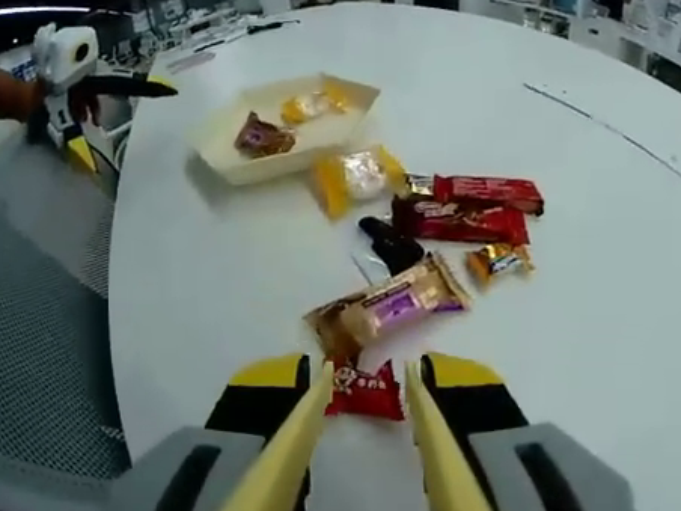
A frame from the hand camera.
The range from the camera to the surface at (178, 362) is 0.174 metres.
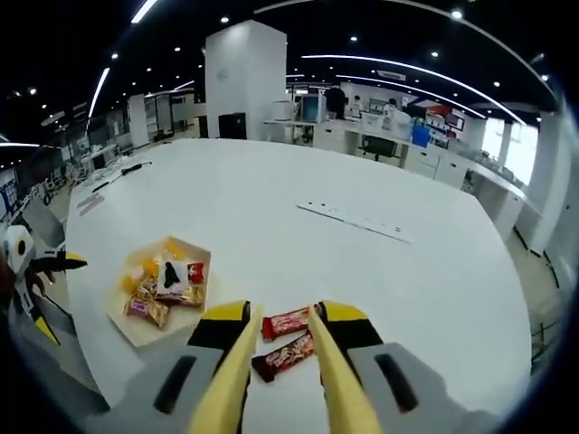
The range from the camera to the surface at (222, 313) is 0.087 metres.
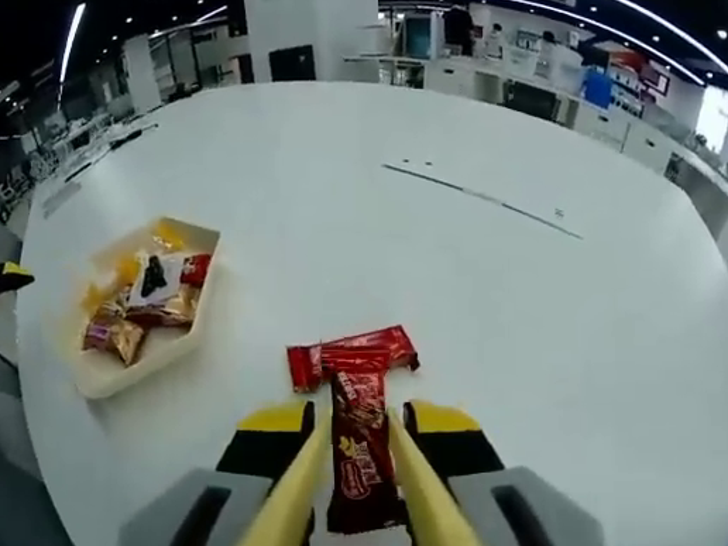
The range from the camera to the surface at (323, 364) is 0.190 metres.
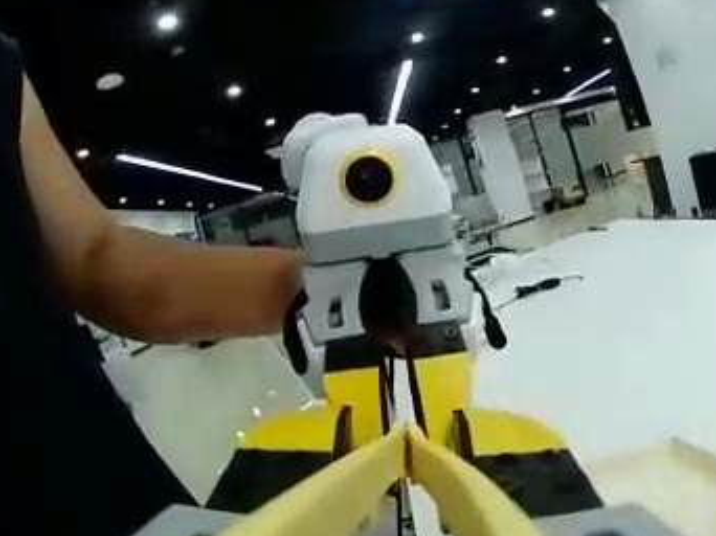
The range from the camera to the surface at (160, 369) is 5.094 metres.
